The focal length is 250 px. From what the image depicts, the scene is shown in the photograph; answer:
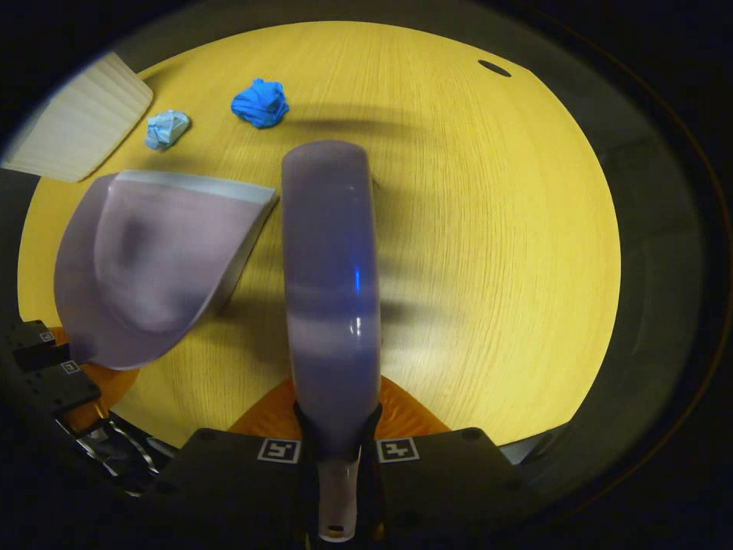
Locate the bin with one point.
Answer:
(79, 118)

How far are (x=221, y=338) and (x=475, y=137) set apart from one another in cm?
24.0

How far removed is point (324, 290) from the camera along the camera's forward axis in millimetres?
83

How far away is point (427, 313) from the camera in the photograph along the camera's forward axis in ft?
0.47

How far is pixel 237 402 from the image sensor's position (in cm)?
13.5

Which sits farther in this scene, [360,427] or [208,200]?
[208,200]

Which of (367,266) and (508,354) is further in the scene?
(508,354)

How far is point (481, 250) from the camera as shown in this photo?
145 mm

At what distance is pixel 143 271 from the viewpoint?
0.13 m

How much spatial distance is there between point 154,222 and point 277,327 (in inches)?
5.14

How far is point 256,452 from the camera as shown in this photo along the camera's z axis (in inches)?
2.08

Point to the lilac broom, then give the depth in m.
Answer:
(330,283), 0.083 m

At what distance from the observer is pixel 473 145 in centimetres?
14.9

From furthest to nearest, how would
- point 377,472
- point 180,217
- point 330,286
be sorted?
point 180,217 → point 330,286 → point 377,472

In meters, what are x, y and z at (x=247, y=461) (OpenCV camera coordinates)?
(-0.032, 0.062, 0.048)

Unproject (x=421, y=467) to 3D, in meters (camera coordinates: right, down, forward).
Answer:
(0.019, 0.061, 0.051)

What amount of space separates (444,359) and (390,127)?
173 millimetres

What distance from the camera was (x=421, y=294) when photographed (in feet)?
0.47

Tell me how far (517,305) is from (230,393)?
206 mm
